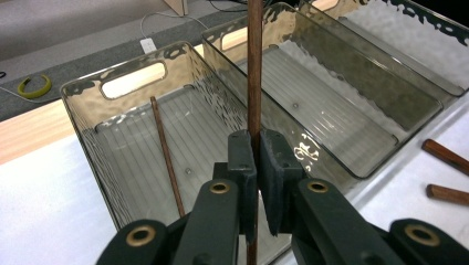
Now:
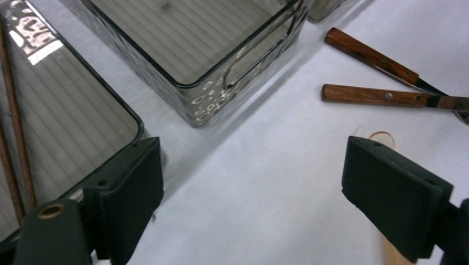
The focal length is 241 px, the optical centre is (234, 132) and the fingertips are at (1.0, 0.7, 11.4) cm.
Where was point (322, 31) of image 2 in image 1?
[417, 139]
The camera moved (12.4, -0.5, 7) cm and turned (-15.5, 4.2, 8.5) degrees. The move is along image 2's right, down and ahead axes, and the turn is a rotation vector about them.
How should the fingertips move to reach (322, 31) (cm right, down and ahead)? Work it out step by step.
Same point in image 1: (417, 139)
Lens distortion: small
Without the rotation = (417, 139) rotated by (15.5, -4.2, -8.5) degrees = (392, 48)
Parallax in x = 392 - 322 = 70 px
Pixels from centre = 392 - 234 = 158 px
Depth = (focal length × move right - pixels from centre × move ahead) / parallax = (241 × 12.4 - 158 × 7) / 70 = (2988.4 - 1106) / 70 = 1882.4 / 70 = 26.9 cm
Right of the camera = (x - centre x) × depth / focal length = (322 - 234) × 26.9 / 241 = 9.8 cm
Down from the camera = (y - centre y) × depth / focal length = (31 - 132) × 26.9 / 241 = -11.3 cm
From the fingertips = (right, down, depth) - fingertips = (9.8, -11.3, 26.9) - (1.0, 0.7, 11.4) = (8.8, -12.0, 15.5) cm
Between the fingers? no
